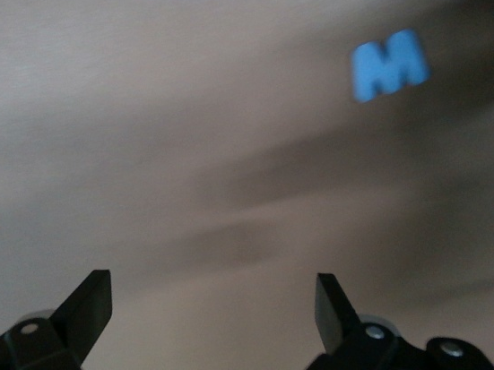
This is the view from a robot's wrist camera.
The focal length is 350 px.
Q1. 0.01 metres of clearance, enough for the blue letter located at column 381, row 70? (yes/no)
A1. No

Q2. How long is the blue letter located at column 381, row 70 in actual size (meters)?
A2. 0.042 metres

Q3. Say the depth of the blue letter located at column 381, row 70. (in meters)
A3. 0.193 metres

